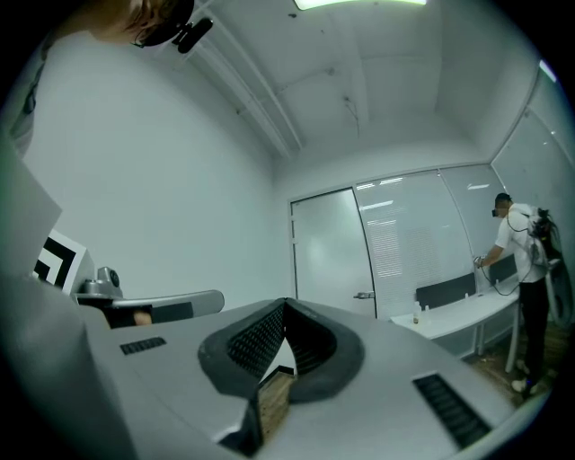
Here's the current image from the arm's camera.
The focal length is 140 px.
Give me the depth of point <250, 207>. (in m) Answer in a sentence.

The estimated depth of point <250, 207> from the camera is 1.57 m.

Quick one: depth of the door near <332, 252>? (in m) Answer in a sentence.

In this image, the depth of the door near <332, 252> is roughly 1.58 m.

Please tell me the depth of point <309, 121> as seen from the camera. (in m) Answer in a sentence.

In this image, the depth of point <309, 121> is roughly 1.94 m.

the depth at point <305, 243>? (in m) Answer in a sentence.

Point <305, 243> is at a depth of 1.76 m.

